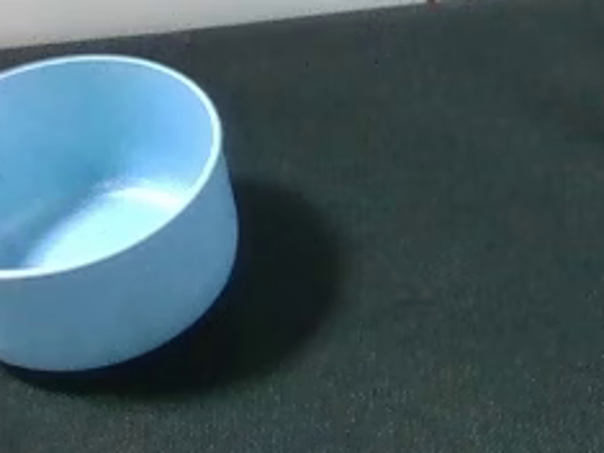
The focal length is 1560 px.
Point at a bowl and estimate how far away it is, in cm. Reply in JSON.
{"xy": [80, 302], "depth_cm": 47.8}
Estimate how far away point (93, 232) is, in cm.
55.4
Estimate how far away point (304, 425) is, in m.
0.50
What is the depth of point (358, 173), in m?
0.58
